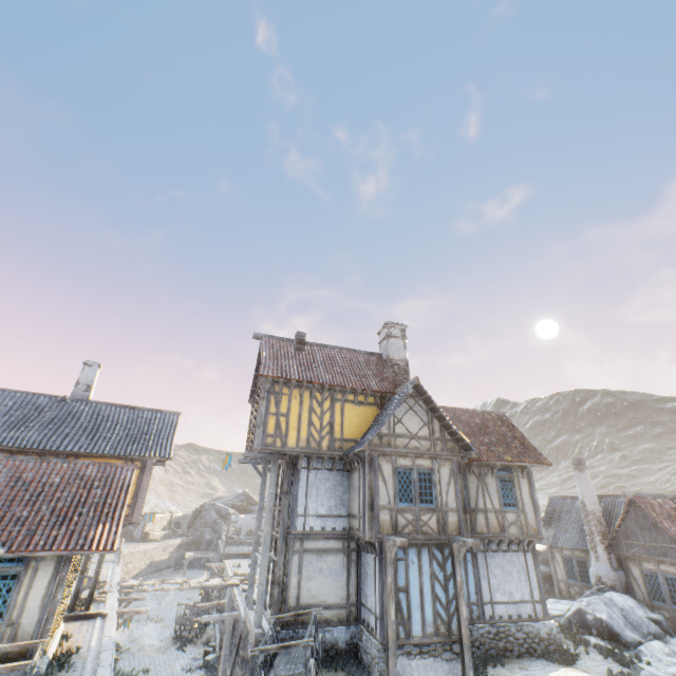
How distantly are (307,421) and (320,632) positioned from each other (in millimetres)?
7429

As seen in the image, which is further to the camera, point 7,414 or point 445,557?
point 7,414

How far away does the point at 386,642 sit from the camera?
422 inches

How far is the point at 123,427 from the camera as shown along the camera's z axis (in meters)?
19.1

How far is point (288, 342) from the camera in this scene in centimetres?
1812

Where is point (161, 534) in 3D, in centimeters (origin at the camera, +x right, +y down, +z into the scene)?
(-2355, 2623, 4500)

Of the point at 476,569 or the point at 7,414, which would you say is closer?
the point at 476,569

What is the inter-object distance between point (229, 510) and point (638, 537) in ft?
165

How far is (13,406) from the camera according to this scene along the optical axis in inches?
686

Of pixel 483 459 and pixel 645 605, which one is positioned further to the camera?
pixel 645 605

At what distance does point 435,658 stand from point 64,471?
50.5 ft

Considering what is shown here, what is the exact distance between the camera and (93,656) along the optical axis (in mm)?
11836

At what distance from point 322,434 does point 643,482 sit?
83983 mm

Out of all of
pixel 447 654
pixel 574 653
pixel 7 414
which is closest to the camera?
pixel 447 654

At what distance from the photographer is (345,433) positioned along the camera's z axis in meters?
15.1

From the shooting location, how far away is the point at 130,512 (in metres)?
17.1

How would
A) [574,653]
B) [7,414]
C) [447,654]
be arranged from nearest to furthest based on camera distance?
[447,654], [574,653], [7,414]

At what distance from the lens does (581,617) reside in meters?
15.7

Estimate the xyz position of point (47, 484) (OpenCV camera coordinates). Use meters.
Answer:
(-11.18, 5.62, 12.98)

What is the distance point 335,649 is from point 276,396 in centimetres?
934

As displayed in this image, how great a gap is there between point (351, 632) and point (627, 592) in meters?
15.9

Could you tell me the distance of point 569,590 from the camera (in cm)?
2123

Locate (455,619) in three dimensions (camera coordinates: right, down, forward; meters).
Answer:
(4.11, 9.81, 11.78)
